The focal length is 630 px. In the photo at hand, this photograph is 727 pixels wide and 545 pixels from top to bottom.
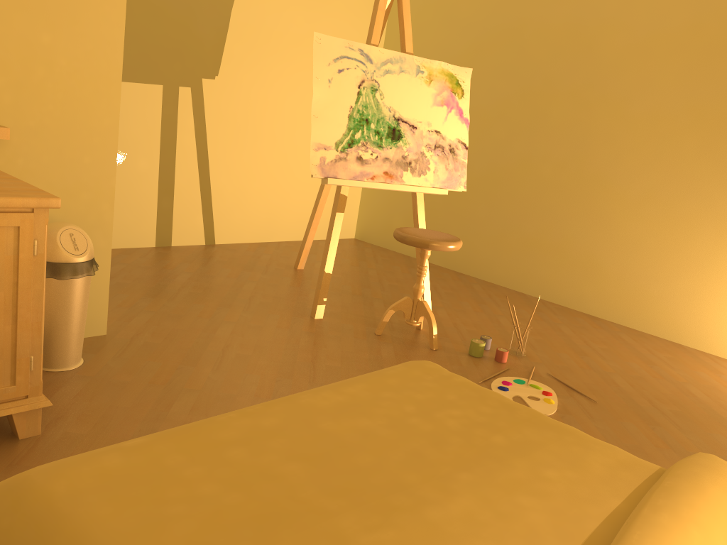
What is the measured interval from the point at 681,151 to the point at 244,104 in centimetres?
293

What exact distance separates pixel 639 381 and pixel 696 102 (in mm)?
1811

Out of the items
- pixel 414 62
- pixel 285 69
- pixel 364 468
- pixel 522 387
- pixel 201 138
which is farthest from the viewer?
pixel 285 69

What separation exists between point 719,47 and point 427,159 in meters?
1.86

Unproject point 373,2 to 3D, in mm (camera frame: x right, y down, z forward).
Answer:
(79, -2224, 5183)

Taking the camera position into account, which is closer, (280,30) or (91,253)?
(91,253)

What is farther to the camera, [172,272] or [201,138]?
[201,138]

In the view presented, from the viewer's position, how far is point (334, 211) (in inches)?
132

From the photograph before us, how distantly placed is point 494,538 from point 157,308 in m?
2.45

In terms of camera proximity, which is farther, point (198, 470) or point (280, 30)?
point (280, 30)

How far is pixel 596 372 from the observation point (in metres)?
3.18

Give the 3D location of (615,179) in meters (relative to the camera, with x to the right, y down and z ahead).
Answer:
(1.66, -0.62, 4.16)

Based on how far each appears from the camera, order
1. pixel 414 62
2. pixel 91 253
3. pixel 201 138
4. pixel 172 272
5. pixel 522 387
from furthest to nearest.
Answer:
pixel 201 138
pixel 172 272
pixel 414 62
pixel 522 387
pixel 91 253

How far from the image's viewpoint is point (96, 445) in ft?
6.14

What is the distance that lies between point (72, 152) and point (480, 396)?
1795 millimetres

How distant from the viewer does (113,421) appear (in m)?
2.01

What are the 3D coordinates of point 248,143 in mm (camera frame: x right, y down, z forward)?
(-849, -955, 4664)

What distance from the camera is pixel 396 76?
343 cm

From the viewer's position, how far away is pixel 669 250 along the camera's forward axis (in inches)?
156

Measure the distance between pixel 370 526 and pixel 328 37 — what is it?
271 centimetres

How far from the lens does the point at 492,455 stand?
1292 millimetres

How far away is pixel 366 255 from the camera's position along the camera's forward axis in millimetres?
5119

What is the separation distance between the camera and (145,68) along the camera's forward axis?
3945mm
